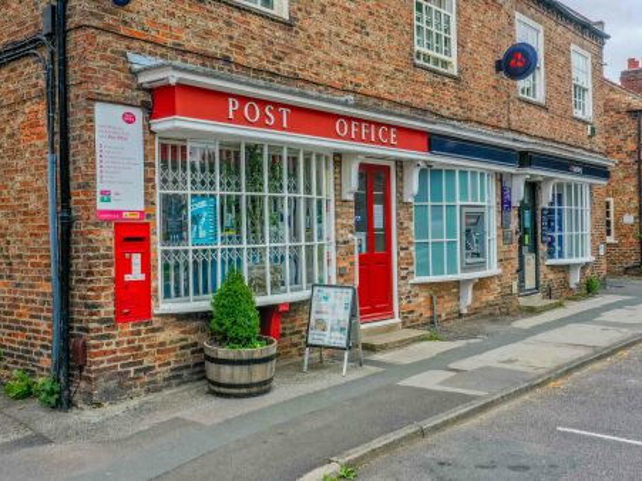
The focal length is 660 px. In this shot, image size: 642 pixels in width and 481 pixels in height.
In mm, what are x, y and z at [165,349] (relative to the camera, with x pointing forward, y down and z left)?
(7032, 1159, 1653)

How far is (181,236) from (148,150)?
40.0 inches

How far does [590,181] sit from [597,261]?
238cm

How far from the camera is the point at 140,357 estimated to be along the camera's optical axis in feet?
22.2

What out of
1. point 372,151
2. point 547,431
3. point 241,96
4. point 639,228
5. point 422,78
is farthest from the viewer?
point 639,228

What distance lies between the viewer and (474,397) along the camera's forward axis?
6.95m

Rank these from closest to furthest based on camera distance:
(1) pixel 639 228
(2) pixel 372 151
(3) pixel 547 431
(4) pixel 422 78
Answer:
(3) pixel 547 431 → (2) pixel 372 151 → (4) pixel 422 78 → (1) pixel 639 228

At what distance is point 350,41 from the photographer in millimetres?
9585

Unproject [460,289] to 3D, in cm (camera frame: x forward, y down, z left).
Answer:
(1196, 88, -251)

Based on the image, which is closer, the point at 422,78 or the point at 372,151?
the point at 372,151

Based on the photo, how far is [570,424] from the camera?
20.5 feet

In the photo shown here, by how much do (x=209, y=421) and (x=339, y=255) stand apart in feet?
12.4

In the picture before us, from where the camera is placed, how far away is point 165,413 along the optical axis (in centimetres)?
638

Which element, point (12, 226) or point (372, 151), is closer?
point (12, 226)

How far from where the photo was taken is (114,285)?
6.57m

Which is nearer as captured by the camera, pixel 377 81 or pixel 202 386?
pixel 202 386

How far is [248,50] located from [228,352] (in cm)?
364

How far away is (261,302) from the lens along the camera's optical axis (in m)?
7.71

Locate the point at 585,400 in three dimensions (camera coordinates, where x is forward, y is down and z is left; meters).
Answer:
(7.13, 1.71, -2.83)

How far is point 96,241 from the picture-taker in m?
6.45

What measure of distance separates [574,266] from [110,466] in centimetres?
1322

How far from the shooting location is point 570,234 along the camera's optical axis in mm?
15843

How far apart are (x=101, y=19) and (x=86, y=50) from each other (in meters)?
0.37
